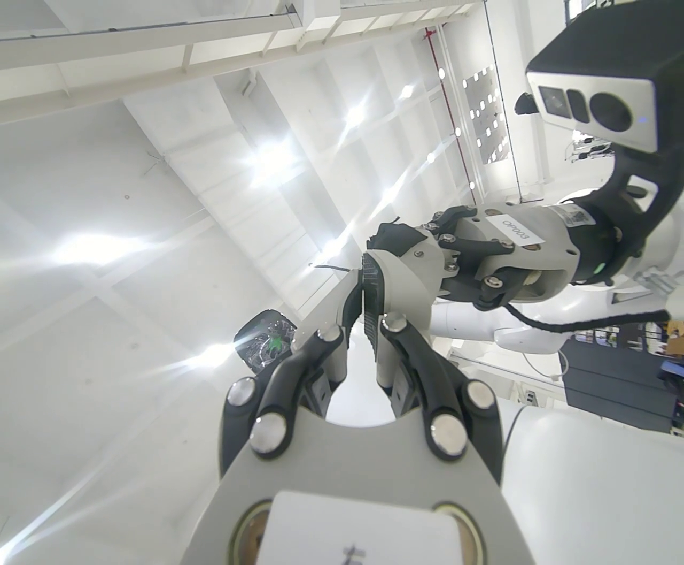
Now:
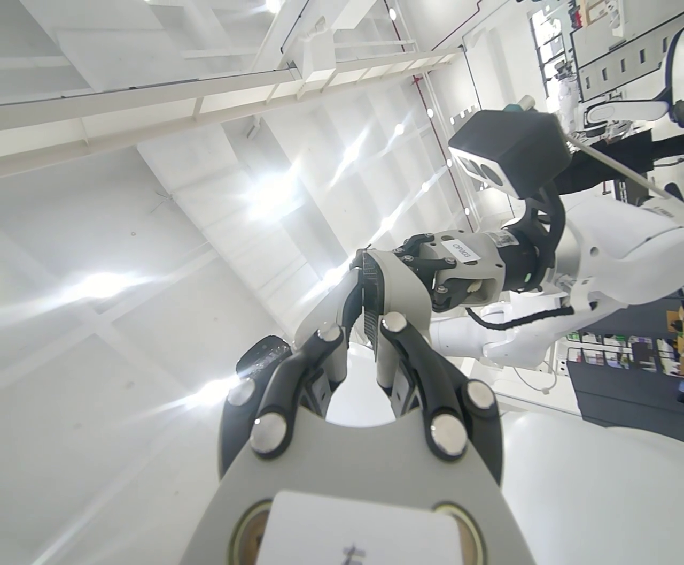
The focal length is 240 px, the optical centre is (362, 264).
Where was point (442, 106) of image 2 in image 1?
[455, 66]
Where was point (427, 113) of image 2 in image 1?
[438, 73]
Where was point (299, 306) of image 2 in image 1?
[299, 277]
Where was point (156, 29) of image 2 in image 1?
out of view
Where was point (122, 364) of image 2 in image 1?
[124, 328]
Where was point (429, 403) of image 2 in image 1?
on the gripper
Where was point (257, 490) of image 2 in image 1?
on the gripper
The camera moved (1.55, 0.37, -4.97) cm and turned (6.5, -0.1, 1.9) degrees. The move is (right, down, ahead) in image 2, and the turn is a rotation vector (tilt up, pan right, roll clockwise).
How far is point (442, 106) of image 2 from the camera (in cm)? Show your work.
Same point in image 1: (455, 66)
Lens distortion: small
Without the rotation = (455, 66) rotated by (-6.5, 0.1, -1.9) degrees = (442, 105)
Shift in y = 105 - 106 = -1 px, too small to triangulate
Depth ~ 611.0 cm
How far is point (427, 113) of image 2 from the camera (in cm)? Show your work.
Same point in image 1: (438, 73)
Lens distortion: small
Without the rotation = (438, 73) rotated by (-6.5, 0.1, -1.9) degrees = (427, 112)
Shift in y = 112 - 113 = -1 px, too small to triangulate
Depth ~ 612.3 cm
